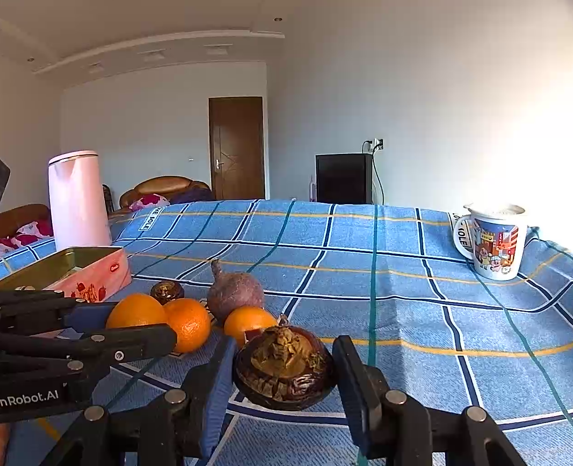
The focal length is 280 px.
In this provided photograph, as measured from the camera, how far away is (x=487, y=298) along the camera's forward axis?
10.13 inches

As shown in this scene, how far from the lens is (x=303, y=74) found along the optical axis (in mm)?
2824

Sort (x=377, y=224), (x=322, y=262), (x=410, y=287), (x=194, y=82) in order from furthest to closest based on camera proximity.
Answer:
(x=194, y=82) > (x=377, y=224) > (x=322, y=262) > (x=410, y=287)

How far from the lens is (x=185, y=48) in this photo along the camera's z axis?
3236 millimetres

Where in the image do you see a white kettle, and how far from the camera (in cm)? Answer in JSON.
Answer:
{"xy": [76, 200], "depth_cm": 44.4}

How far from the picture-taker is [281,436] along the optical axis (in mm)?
120

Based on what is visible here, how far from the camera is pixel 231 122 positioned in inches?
169.50

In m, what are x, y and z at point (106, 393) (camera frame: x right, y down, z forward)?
(-0.124, 0.104, 0.139)

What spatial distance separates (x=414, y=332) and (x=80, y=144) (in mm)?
4981

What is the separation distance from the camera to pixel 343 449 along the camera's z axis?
10.7cm

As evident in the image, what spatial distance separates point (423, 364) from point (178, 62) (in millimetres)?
4911

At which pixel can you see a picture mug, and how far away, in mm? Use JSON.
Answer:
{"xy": [493, 243], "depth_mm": 300}

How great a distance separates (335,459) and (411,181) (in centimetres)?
160.3

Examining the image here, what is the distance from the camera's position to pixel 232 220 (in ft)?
1.704

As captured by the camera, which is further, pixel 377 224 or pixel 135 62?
pixel 135 62

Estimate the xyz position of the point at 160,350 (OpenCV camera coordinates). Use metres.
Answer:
(-0.067, 0.060, 0.129)

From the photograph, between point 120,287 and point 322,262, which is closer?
point 120,287

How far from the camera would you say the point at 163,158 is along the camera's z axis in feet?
13.164

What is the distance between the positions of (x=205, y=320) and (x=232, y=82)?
477.1 centimetres
